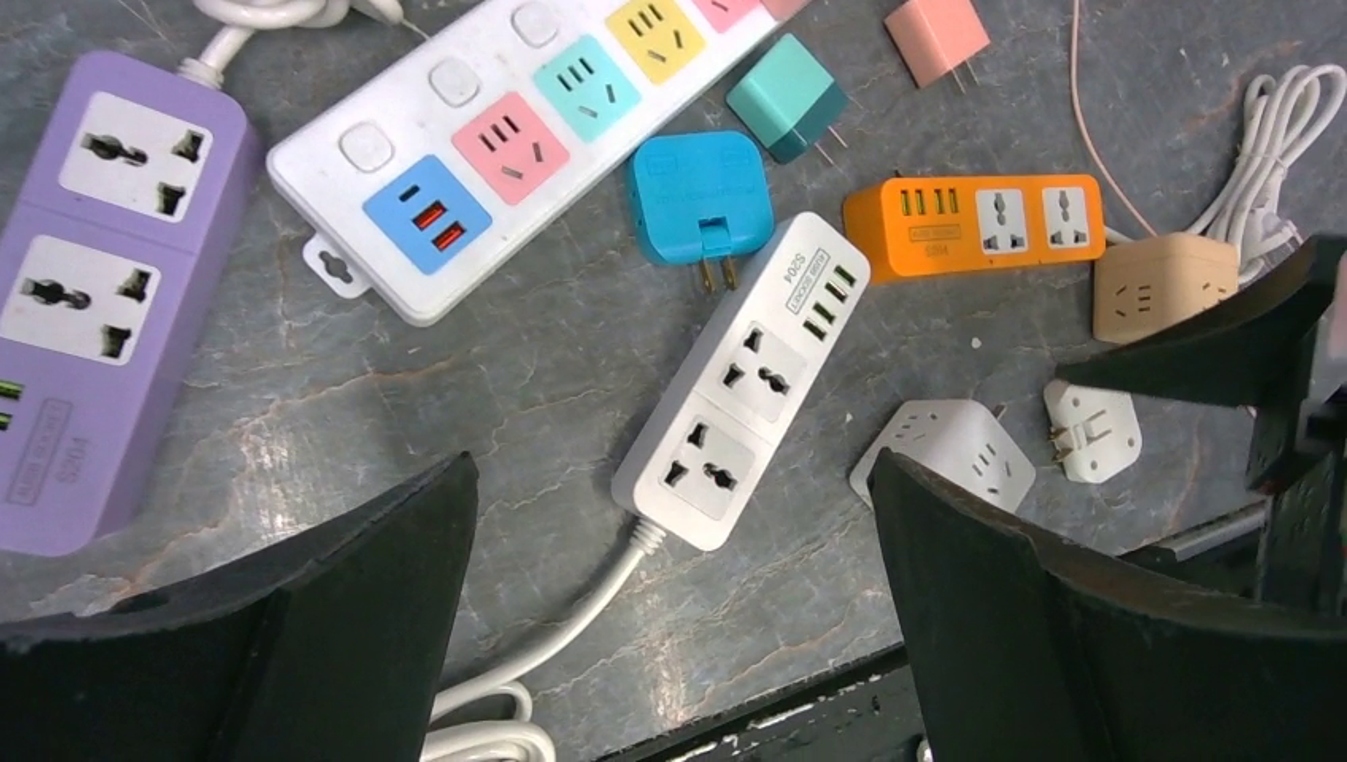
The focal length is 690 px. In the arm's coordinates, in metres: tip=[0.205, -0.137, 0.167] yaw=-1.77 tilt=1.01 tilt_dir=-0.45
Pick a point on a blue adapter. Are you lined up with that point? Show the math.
Blue adapter: at (694, 173)
Spot straight below the gripper: (542, 453)
Offset right in the image ~ 0.063 m
Offset up in the image ~ 0.126 m
Image right, in the arm's axes = (cos(yaw), sin(yaw)) = (cos(-1.77), sin(-1.77)) = (-0.198, -0.980)
Image up, in the arm's axes = (-sin(yaw), cos(yaw)) = (0.980, -0.198)
Move = offset right * image right + offset up * image up = 0.063 * (-0.198, -0.980) + 0.126 * (0.980, -0.198) = (0.111, -0.087) m
Target = tip + move = (0.205, -0.137) + (0.111, -0.087) = (0.316, -0.224) m
Length of the move = sqrt(0.111**2 + (-0.087)**2) = 0.141 m
Lined up (within 0.02 m)? 0.141 >= 0.02, so no
